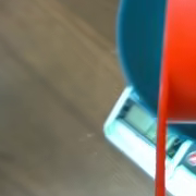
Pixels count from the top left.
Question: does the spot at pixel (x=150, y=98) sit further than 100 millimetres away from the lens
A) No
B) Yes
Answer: B) Yes

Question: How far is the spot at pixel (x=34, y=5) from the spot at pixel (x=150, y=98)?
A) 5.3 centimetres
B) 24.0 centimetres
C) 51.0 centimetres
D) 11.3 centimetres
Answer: B) 24.0 centimetres

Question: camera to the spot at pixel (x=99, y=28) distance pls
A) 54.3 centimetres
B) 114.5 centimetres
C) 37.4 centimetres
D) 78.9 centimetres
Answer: C) 37.4 centimetres

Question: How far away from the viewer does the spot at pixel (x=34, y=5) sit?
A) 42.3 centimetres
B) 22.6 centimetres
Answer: A) 42.3 centimetres

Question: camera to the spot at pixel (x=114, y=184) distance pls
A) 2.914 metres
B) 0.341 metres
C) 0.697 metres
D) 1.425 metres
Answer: B) 0.341 metres

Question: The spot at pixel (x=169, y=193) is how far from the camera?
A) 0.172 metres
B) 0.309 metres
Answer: B) 0.309 metres

